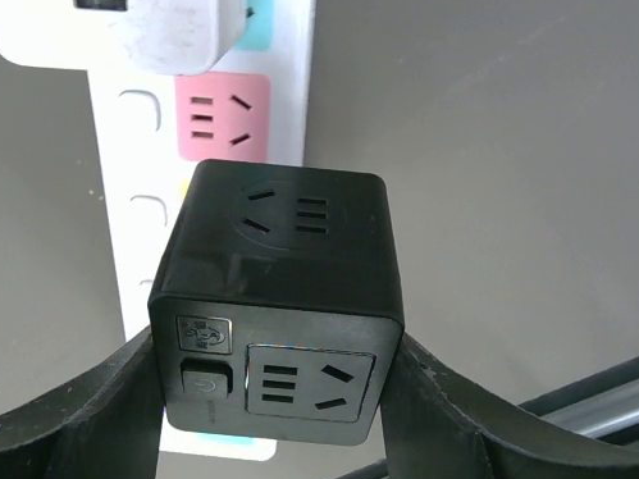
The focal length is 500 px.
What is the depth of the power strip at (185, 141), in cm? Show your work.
Real size: about 7.9 cm
Opposite edges: (98, 135), (302, 151)
Size in the image = sqrt((302 - 98)^2 + (151 - 135)^2) = 205 px
Depth = focal length * real size / size in the image = 500 * 7.9 / 205 = 19.3 cm
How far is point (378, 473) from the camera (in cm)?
33.9
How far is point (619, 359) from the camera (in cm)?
26.8
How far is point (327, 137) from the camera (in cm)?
21.5
